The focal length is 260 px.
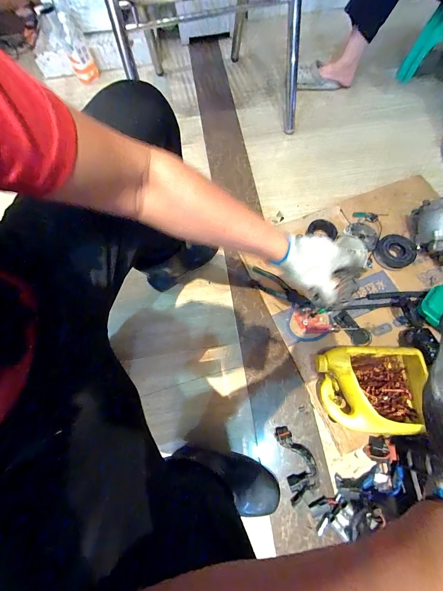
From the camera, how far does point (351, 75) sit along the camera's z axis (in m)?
1.08

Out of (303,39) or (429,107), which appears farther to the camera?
(303,39)

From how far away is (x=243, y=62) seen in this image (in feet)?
3.93

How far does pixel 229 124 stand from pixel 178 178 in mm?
921

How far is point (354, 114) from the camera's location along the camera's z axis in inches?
41.61

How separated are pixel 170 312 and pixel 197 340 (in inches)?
4.66

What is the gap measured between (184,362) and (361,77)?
1.48 m

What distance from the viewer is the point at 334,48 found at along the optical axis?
1196 millimetres

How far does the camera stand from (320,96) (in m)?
1.12

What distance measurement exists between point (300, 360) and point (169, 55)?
1.45 m

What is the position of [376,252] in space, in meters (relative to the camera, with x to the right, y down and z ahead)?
(0.474, -0.130, 0.784)

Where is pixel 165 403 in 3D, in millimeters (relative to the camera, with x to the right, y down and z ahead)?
(-145, 280, 670)

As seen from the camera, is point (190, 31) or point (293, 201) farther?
point (190, 31)

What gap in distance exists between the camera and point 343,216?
2.764 ft

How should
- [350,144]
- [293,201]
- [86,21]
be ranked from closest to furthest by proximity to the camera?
[293,201], [350,144], [86,21]

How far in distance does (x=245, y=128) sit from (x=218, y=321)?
782 mm

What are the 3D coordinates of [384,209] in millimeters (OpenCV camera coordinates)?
(538, -285, 849)

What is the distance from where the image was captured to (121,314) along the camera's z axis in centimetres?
74.4

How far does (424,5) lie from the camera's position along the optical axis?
3.864ft

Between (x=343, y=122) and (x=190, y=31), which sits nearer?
(x=343, y=122)

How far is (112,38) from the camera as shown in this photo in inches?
44.34

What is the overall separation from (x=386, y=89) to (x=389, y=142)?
1.210ft

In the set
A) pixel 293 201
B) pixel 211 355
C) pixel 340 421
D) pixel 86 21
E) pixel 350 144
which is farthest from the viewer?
pixel 86 21
